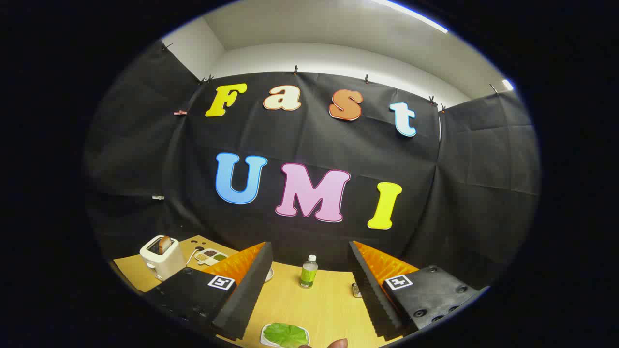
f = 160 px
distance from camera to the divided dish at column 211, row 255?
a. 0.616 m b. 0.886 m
a
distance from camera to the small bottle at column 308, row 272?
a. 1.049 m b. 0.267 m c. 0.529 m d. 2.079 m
c
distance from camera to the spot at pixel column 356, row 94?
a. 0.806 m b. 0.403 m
a
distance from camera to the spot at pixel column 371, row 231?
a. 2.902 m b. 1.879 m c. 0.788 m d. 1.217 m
c
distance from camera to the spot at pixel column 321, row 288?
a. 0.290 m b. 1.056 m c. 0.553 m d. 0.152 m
c
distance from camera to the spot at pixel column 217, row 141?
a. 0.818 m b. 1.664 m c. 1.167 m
a
